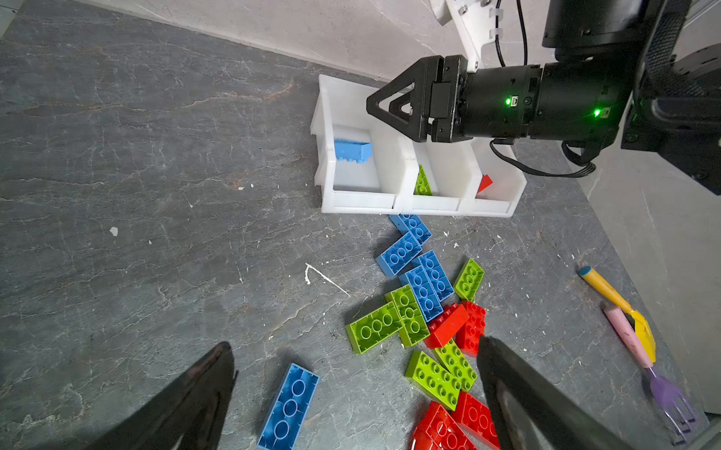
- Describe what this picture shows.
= Red, green and blue toy bricks lie on a dark grey surface near a white divided bin, with a black robot arm above it and small toy garden tools off to the right.
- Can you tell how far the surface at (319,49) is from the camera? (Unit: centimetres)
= 49.7
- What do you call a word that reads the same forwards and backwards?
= A word that reads the same both ways is called a palindrome.
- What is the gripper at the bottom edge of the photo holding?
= Nothing, it looks empty.
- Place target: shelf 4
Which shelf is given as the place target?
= The place target is shelf 4.
